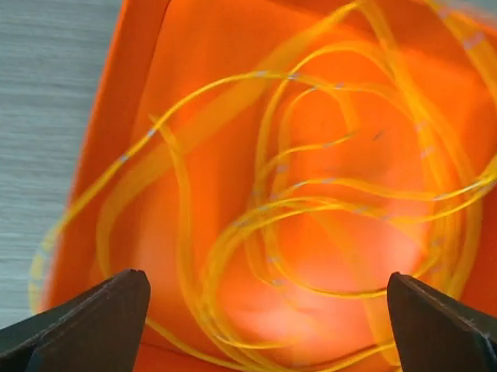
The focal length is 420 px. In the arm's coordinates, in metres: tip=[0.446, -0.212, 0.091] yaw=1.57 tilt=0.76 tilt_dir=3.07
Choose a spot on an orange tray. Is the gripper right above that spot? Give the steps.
Orange tray: pixel (191, 28)
Going straight down, the gripper lands at: (260, 251)
Offset right in the picture: about -0.032 m
Offset up in the picture: about 0.107 m
Picture right, in the arm's axes = (cos(yaw), sin(yaw)) = (cos(1.57), sin(1.57)) = (0.001, 1.000)
Picture up, in the arm's axes = (-sin(yaw), cos(yaw)) = (-1.000, 0.001)
Move = offset right * picture right + offset up * picture up = -0.032 * (0.001, 1.000) + 0.107 * (-1.000, 0.001) = (-0.107, -0.032) m
New position = tip + move = (0.446, -0.212) + (-0.107, -0.032) = (0.339, -0.244) m
Distance to move = sqrt((-0.107)^2 + (-0.032)^2) = 0.112 m
Lined up (within 0.02 m)? 0.112 >= 0.02, so no
